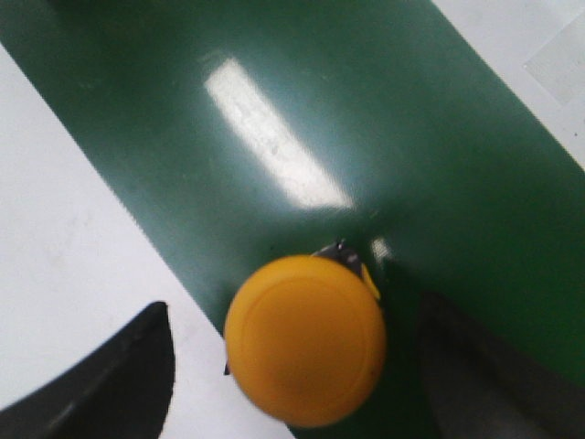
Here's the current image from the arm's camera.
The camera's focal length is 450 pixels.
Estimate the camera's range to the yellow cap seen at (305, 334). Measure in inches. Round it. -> Looks like 3 in.
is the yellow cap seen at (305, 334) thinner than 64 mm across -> Yes.
